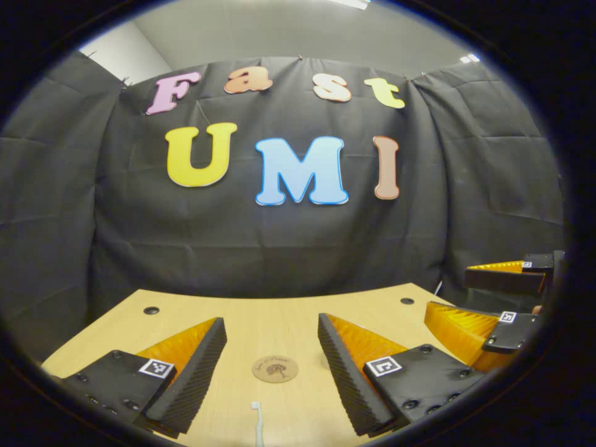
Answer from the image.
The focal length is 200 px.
- Find the distance between the spot at (x=421, y=226) and the camera. I need it in inches. Format: JSON
- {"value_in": 34.8}
- Find the distance between the spot at (x=310, y=97) and the camera. I need it in inches. Format: JSON
- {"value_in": 32.5}
- Find the distance between the spot at (x=274, y=273) and the camera. I need it in inches. Format: JSON
- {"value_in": 33.7}
